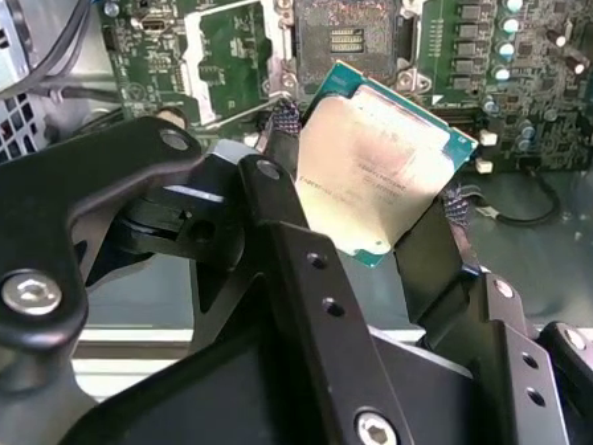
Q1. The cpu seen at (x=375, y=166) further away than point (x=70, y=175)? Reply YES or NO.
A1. YES

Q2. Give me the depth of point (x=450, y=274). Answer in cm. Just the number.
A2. 12.5

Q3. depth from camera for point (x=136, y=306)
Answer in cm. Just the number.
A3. 25.5

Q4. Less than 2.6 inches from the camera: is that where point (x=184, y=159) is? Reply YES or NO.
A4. NO

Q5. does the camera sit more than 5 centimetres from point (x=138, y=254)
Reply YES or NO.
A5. YES

